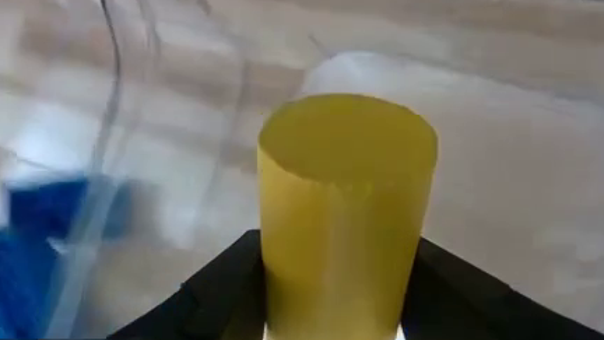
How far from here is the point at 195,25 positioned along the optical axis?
257 millimetres

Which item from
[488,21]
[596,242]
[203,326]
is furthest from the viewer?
[488,21]

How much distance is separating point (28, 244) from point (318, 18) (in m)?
0.181

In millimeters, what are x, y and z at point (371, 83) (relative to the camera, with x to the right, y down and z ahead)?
(32, -41, 215)

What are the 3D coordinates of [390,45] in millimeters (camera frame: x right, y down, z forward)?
(42, -59, 214)

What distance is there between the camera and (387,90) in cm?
21.1

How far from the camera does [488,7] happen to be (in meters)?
0.201

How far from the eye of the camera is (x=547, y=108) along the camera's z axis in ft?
0.610

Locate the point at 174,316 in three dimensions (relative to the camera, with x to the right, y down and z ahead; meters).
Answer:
(-0.018, 0.021, 0.063)

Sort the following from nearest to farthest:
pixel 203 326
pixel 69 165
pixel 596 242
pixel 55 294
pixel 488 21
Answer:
pixel 203 326
pixel 596 242
pixel 488 21
pixel 55 294
pixel 69 165

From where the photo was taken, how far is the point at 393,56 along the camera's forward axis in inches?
8.37

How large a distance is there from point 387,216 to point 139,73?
0.232m

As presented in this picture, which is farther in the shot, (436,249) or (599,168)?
(599,168)

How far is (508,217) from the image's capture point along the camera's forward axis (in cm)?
18.5

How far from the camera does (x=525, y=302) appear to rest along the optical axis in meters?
0.069

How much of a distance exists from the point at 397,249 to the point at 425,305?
0.014 meters

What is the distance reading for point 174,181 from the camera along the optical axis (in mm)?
246

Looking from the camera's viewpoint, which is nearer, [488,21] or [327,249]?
[327,249]

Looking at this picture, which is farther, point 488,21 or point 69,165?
point 69,165

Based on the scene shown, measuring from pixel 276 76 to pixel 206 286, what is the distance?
17.4cm

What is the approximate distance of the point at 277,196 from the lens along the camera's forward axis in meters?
0.074

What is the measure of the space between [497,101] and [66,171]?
0.798 ft
